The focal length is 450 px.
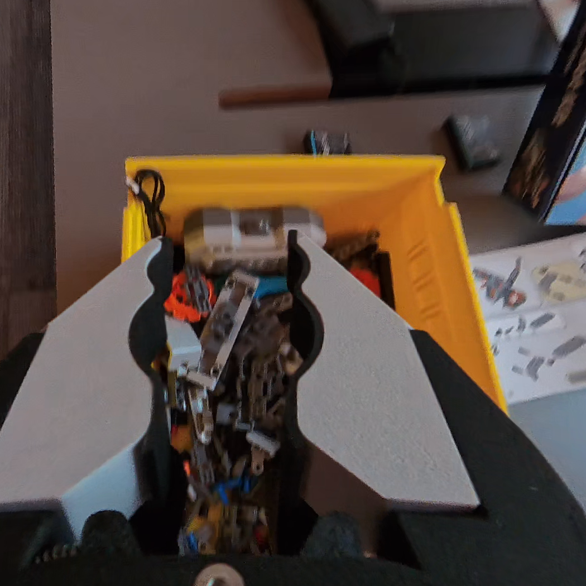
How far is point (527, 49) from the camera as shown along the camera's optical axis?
516mm

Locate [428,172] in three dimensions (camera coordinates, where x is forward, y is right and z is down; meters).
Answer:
(0.325, 0.090, -0.084)

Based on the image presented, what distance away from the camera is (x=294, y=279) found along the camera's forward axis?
12.4 centimetres

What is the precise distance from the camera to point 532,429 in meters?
0.385

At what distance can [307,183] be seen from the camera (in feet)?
1.041

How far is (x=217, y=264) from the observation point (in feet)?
1.089

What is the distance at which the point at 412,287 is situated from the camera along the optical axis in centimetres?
34.7

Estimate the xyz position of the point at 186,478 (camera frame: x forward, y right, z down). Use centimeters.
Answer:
(30.8, -7.6, 12.8)

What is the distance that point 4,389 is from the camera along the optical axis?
75mm

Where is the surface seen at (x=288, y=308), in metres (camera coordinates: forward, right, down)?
(0.357, -0.007, 0.012)

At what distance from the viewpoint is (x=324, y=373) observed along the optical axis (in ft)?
0.280

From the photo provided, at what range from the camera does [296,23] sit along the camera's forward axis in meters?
0.467
